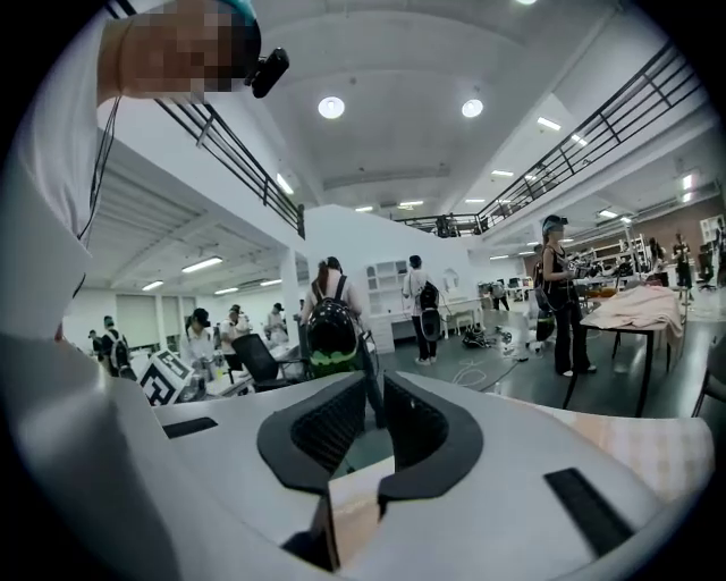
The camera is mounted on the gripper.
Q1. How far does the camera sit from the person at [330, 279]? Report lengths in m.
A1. 1.25

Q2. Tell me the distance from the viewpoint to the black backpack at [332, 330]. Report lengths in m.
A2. 0.99

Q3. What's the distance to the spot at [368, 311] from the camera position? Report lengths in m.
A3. 3.72

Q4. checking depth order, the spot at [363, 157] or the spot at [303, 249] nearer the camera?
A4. spot at [303, 249]

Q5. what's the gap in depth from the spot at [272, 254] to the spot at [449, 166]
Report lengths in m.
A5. 2.21

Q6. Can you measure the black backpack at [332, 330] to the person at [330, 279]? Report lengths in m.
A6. 0.42

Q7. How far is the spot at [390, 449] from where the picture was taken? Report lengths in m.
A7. 1.00

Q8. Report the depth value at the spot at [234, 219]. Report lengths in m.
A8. 1.71

